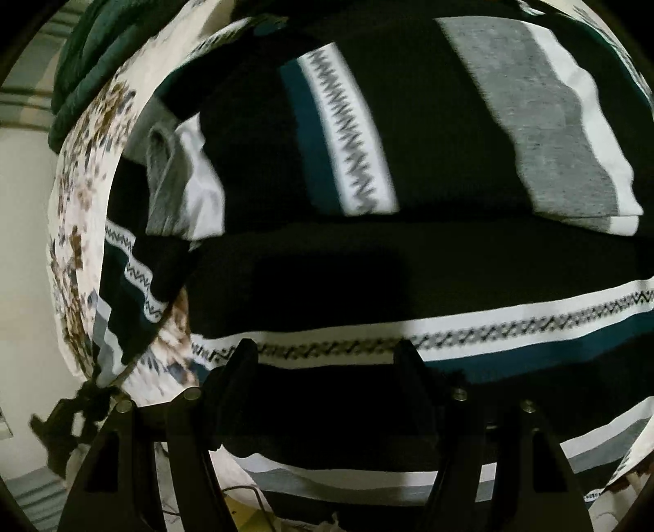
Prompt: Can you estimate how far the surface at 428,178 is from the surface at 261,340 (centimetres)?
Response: 13.1 centimetres

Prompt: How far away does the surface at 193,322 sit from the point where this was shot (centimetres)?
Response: 17.0 centimetres

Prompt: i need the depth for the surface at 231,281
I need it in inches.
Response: 6.0 inches

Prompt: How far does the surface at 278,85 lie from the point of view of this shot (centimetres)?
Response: 12.5 centimetres

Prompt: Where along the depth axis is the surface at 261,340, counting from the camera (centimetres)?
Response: 15.1 centimetres

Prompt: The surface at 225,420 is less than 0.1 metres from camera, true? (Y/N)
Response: Y

